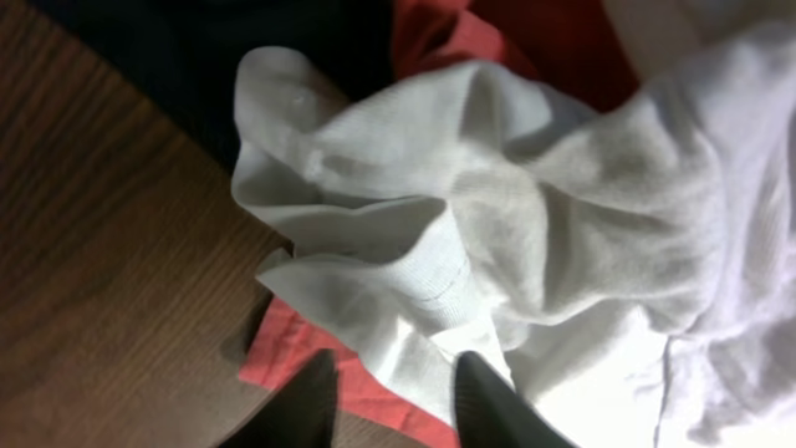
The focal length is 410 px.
Where do I need to move, side to side and up and down, to be pointing at the white T-shirt @ (561, 224)?
[A] 31 millimetres right, 40 millimetres up
[B] 31 millimetres left, 40 millimetres down
[C] 31 millimetres right, 40 millimetres down
[D] 31 millimetres left, 40 millimetres up
[A] 31 millimetres right, 40 millimetres up
